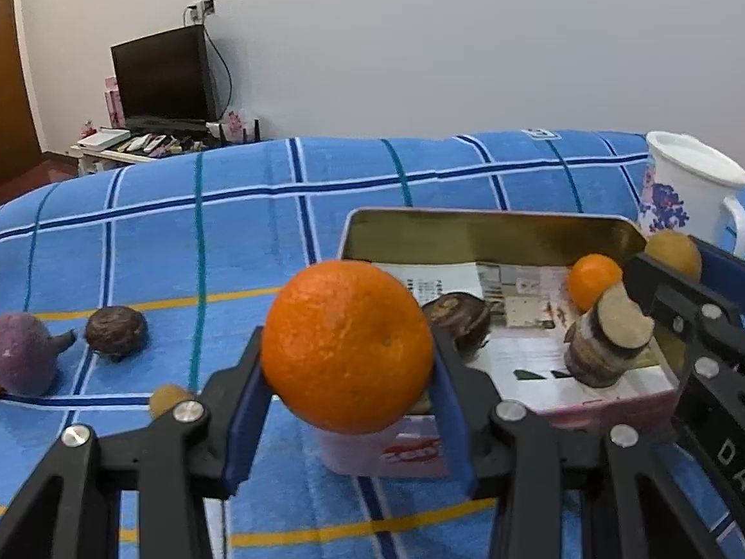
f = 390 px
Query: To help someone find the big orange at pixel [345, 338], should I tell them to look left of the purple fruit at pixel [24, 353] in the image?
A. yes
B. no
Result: B.
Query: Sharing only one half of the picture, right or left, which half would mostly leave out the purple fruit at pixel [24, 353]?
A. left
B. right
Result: B.
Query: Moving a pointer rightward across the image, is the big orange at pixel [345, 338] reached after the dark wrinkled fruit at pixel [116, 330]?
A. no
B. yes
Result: B.
